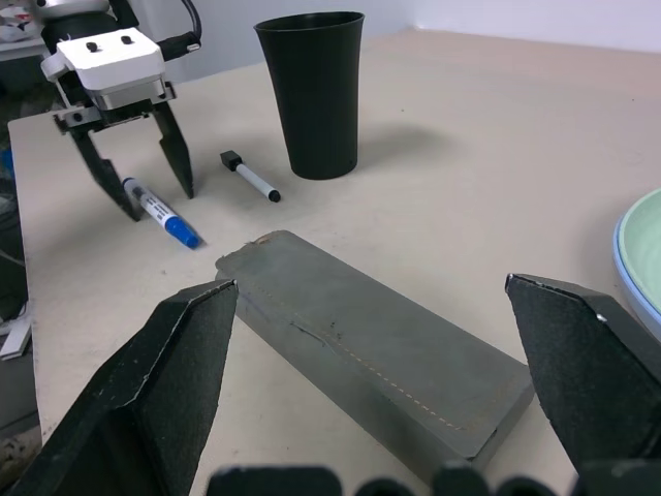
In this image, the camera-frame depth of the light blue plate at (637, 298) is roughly 167 mm.
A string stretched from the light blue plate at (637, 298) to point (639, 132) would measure 253 mm.
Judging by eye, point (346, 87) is 287 mm from the camera.
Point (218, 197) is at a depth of 321 mm.
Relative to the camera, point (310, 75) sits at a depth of 273 mm.
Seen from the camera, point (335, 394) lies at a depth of 169 mm.
